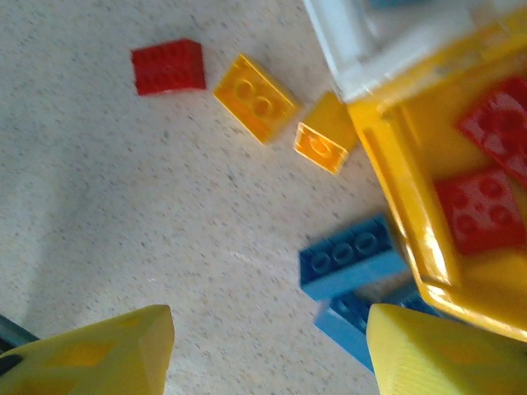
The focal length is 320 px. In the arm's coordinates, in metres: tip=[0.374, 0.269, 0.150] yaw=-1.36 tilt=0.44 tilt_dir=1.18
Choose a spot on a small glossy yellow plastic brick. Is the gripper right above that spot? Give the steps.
Small glossy yellow plastic brick: pixel (248, 90)
Spot straight below the gripper: (341, 210)
Error right in the image ~ -0.056 m
Error up in the image ~ 0.077 m
Image right, in the arm's axes = (cos(yaw), sin(yaw)) = (cos(-1.36), sin(-1.36)) = (0.209, -0.978)
Image up, in the arm's axes = (-sin(yaw), cos(yaw)) = (0.978, 0.209)
Move = error right * image right + error up * image up = -0.056 * (0.209, -0.978) + 0.077 * (0.978, 0.209) = (0.064, 0.071) m
Goal = tip + move = (0.374, 0.269) + (0.064, 0.071) = (0.438, 0.340) m
Distance to move = sqrt(0.064**2 + 0.071**2) = 0.096 m
Lined up (within 0.02 m)? 0.096 >= 0.02, so no
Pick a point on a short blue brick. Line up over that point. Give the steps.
Short blue brick: pixel (357, 257)
Spot straight below the gripper: (341, 210)
Error right in the image ~ 0.015 m
Error up in the image ~ -0.023 m
Image right, in the arm's axes = (cos(yaw), sin(yaw)) = (cos(-1.36), sin(-1.36)) = (0.209, -0.978)
Image up, in the arm's axes = (-sin(yaw), cos(yaw)) = (0.978, 0.209)
Move = error right * image right + error up * image up = 0.015 * (0.209, -0.978) + (-0.023) * (0.978, 0.209) = (-0.019, -0.019) m
Goal = tip + move = (0.374, 0.269) + (-0.019, -0.019) = (0.355, 0.250) m
Distance to move = sqrt((-0.019)**2 + (-0.019)**2) = 0.027 m
Lined up before moving (within 0.02 m)? 0.027 >= 0.02, so no
